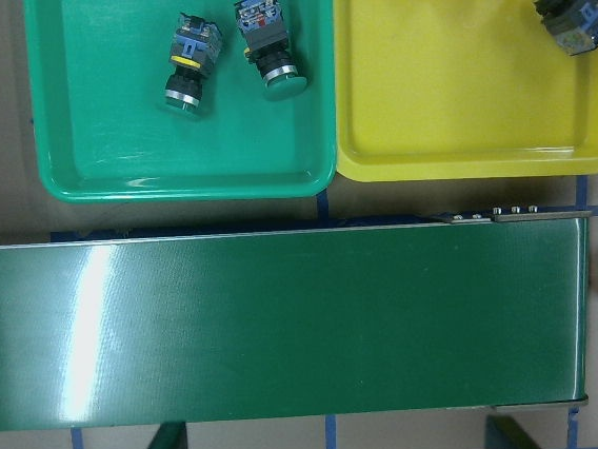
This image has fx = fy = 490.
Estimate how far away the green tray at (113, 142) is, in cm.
40.9
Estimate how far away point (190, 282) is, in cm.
38.4
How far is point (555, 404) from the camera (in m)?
0.398
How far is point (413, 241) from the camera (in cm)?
38.0
